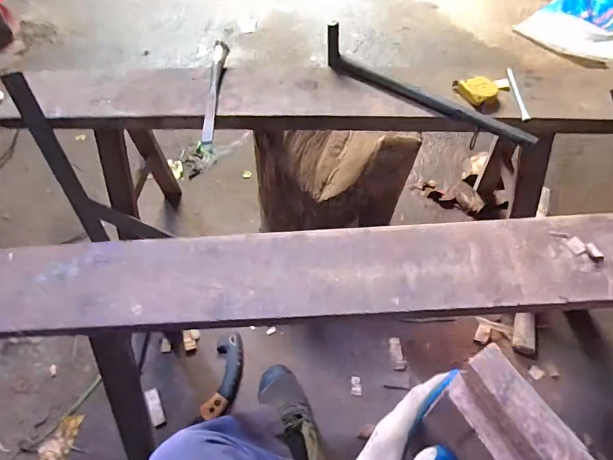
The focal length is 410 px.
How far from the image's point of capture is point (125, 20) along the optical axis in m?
1.77

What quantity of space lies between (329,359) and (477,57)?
4.472 ft

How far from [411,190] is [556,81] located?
0.53m

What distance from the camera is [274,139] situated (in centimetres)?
80.6

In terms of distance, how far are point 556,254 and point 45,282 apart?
2.297 feet

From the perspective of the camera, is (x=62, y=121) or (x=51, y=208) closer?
(x=62, y=121)

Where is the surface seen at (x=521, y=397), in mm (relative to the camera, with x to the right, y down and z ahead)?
(130, 101, 246)

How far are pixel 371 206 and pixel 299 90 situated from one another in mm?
295

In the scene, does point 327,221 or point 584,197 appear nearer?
point 327,221

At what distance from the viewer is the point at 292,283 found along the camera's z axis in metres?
0.53

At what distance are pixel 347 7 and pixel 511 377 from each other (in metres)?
2.03

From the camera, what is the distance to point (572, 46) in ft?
5.05

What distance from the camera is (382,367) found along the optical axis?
0.93 m

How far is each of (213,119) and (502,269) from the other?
526 mm

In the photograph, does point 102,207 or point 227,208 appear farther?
point 227,208

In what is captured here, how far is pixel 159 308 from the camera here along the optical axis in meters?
0.52

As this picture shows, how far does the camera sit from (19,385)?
3.132ft

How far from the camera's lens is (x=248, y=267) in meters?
0.55

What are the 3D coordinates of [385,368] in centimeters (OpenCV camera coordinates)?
(17.9, 31.5, 92.5)

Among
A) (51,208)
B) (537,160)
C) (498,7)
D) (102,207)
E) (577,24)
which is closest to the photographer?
(537,160)

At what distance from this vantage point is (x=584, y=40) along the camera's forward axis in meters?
1.53

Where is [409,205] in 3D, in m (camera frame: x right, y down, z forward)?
(0.306, -0.073, 1.210)

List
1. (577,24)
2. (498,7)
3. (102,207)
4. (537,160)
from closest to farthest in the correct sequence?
(537,160)
(102,207)
(577,24)
(498,7)
